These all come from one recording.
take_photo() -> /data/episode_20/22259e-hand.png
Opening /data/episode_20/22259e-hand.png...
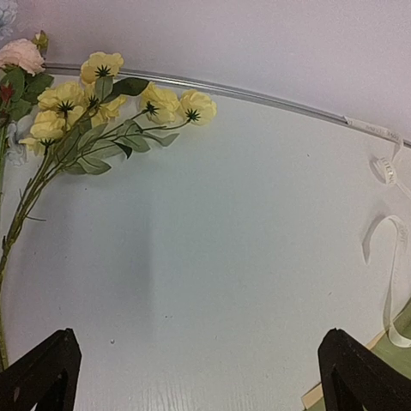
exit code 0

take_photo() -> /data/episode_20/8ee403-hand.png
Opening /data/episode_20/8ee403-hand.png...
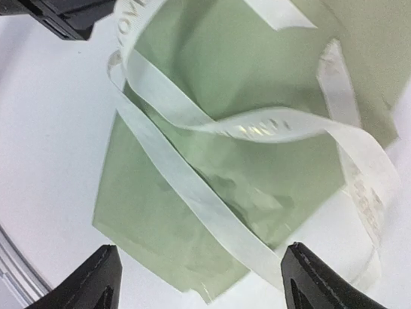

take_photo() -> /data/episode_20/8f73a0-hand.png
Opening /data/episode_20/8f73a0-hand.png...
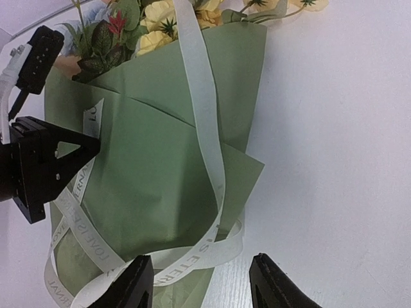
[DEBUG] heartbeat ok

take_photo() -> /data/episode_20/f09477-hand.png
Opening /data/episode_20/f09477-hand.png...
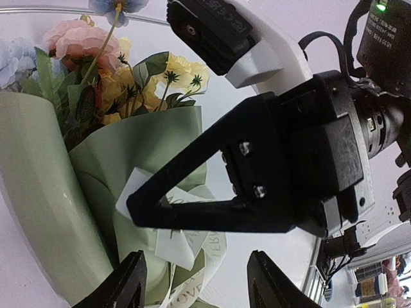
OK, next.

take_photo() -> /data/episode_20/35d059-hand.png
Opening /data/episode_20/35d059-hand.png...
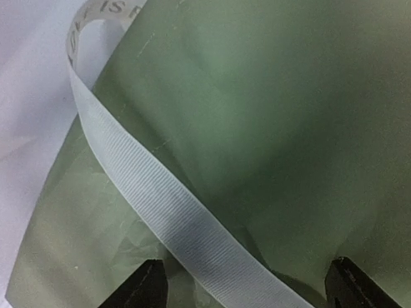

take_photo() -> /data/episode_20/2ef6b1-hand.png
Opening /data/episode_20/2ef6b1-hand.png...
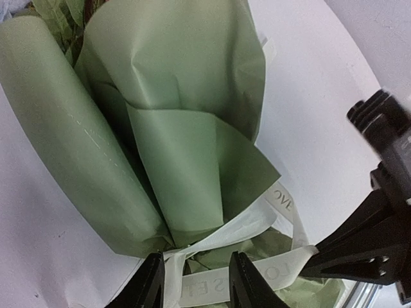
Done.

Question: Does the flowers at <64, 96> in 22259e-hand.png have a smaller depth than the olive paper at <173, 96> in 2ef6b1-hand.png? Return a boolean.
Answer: False

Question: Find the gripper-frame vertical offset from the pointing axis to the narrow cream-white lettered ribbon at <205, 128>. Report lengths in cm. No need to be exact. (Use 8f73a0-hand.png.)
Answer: up by 3

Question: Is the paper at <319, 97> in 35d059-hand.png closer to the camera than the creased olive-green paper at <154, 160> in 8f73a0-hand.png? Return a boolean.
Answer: True

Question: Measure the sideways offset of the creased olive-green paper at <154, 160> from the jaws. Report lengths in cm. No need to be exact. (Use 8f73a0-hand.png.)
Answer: left by 4

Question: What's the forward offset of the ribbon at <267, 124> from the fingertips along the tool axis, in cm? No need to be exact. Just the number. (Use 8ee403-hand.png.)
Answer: 10

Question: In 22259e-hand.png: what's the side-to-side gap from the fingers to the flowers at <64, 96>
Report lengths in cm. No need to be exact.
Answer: left by 17

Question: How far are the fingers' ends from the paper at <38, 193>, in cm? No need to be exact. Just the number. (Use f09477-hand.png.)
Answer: 10

